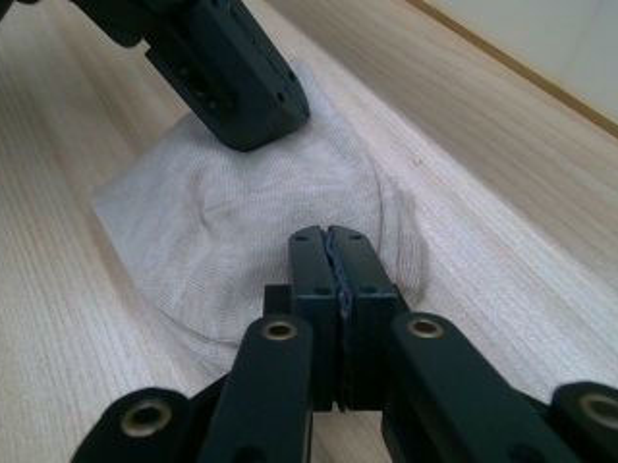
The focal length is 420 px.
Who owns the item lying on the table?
The photo cannot show that.
Is point (x=103, y=174) further back in the scene than the cloth near (x=199, y=232)?
Yes.
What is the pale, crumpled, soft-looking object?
A piece of cloth.
From this vantage point, how far off is point (x=306, y=141)? [cm] Tell me briefly.
Around 10.7 centimeters.
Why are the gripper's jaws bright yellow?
They are black, not yellow.
